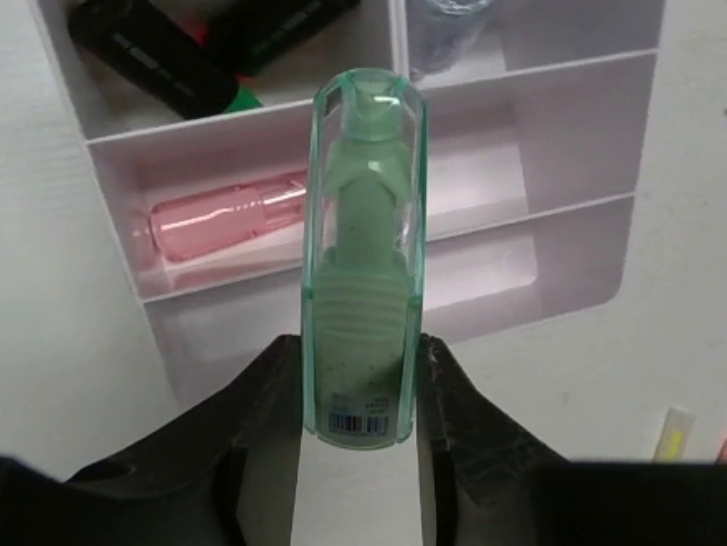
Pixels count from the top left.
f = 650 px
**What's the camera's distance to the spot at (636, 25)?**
23 cm

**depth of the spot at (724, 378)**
38 cm

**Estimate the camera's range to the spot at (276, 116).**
21 cm

